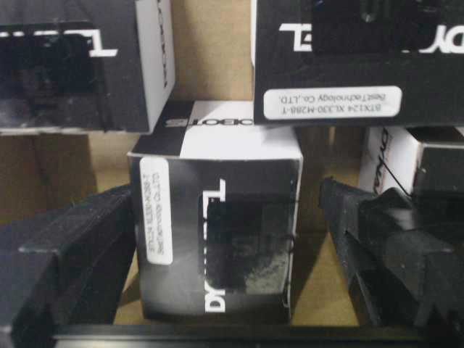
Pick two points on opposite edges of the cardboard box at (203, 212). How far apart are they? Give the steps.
Actual span ≈ 4.5 cm
Edge pixels: (135, 212), (296, 212)
Apparent span = 296 − 135 = 161 px
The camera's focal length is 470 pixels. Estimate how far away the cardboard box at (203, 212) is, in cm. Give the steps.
Distance = focal length × actual span ÷ apparent span = 470 × 4.5 ÷ 161 = 13.1 cm
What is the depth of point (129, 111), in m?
0.117
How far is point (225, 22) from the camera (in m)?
0.159
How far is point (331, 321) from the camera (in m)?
0.151
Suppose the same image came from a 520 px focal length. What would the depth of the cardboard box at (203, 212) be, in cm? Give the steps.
Distance = focal length × actual span ÷ apparent span = 520 × 4.5 ÷ 161 = 14.5 cm
